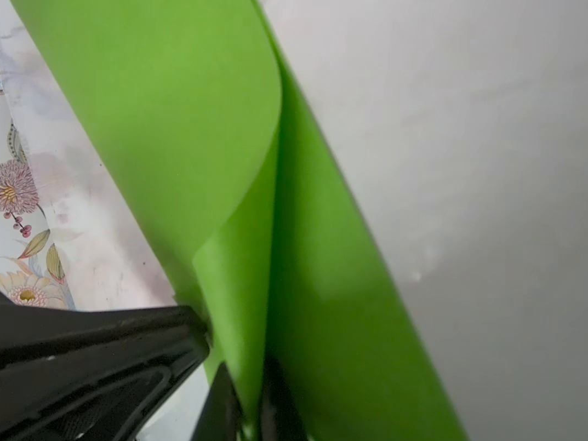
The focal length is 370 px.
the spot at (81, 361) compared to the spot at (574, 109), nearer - the spot at (574, 109)
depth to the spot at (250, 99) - 6.2 cm
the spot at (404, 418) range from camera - 6.8 cm
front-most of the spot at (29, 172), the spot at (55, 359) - the spot at (55, 359)
